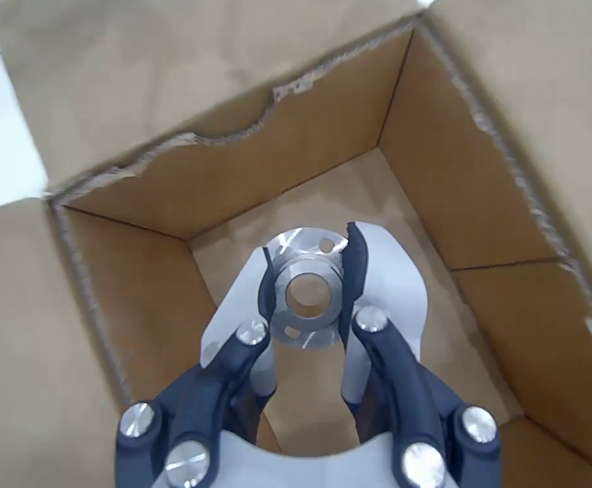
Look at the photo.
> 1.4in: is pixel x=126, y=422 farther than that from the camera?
Yes.
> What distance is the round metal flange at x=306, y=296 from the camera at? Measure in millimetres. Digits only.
126
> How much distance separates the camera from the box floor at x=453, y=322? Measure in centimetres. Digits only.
27.6
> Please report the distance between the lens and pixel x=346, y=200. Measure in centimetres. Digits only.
30.7
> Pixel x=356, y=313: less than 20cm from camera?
Yes.
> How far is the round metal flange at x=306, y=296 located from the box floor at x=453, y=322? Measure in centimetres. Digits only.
21.3
